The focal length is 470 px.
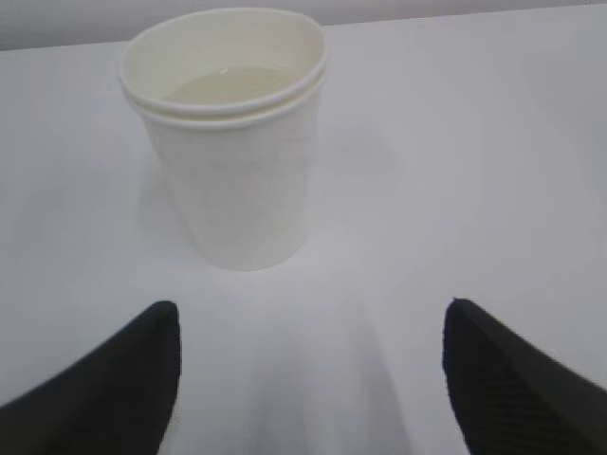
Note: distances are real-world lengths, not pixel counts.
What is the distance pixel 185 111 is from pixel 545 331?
15.1cm

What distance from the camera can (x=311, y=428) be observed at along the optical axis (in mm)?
152

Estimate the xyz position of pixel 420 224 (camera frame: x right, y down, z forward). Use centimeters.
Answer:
(5.5, 0.6, 22.0)

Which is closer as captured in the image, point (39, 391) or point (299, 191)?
point (39, 391)

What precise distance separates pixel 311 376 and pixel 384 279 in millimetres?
54

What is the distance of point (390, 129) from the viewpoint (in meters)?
0.279

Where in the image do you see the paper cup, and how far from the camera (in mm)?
(228,142), 142 mm

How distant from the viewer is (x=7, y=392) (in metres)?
0.161

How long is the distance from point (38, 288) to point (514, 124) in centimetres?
26.4

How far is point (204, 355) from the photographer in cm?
17.1

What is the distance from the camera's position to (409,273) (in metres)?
0.198

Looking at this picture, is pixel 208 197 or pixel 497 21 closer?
pixel 208 197

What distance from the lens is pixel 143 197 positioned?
235 millimetres

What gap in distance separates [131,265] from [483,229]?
0.159 m

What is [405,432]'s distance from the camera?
5.94 inches

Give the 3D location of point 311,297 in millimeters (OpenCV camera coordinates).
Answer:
(3, 35, 190)

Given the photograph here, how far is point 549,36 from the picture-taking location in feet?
1.217
